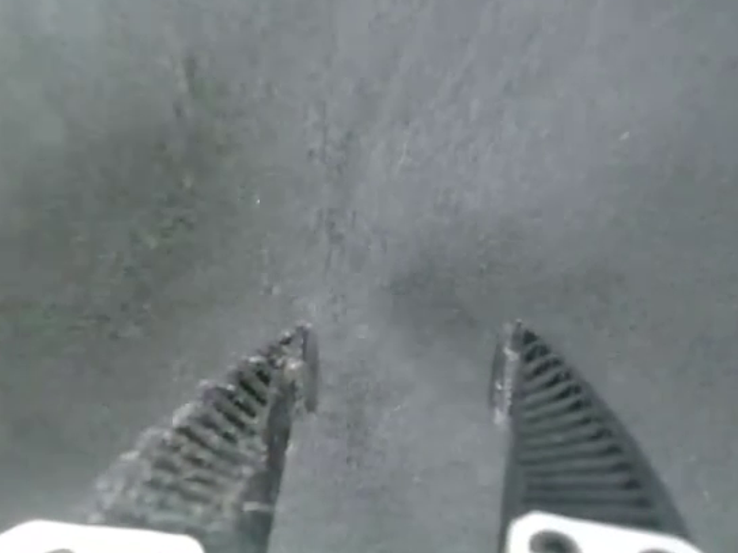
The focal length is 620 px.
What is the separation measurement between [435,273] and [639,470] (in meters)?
0.067

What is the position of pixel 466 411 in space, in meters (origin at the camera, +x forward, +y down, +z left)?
(0.157, 0.034, -0.025)

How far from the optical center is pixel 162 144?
13.7 cm

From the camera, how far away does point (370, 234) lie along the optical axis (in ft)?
0.472

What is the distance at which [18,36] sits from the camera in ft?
0.429

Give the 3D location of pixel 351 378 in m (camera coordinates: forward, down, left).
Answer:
(0.154, 0.025, 0.004)

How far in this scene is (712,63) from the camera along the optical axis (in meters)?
0.134

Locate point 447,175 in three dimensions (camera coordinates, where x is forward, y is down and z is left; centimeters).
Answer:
(14.0, -2.3, -1.8)

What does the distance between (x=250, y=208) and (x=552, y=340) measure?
79mm

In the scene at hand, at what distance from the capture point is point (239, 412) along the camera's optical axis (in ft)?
0.330

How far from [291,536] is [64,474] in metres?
0.061

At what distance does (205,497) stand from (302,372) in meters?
0.040

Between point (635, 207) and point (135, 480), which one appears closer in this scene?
point (135, 480)

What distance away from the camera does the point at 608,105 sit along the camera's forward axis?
13.7 cm

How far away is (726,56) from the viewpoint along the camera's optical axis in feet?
0.439

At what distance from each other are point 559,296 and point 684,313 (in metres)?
0.031

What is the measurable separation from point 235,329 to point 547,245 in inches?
3.03

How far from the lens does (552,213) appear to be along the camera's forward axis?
0.470ft

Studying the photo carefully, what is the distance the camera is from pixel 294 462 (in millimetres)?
161

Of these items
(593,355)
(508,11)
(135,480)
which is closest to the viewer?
(135,480)

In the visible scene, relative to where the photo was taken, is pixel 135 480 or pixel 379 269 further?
pixel 379 269

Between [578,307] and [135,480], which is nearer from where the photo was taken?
[135,480]

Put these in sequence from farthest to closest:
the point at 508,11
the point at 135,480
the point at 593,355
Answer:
the point at 593,355
the point at 508,11
the point at 135,480
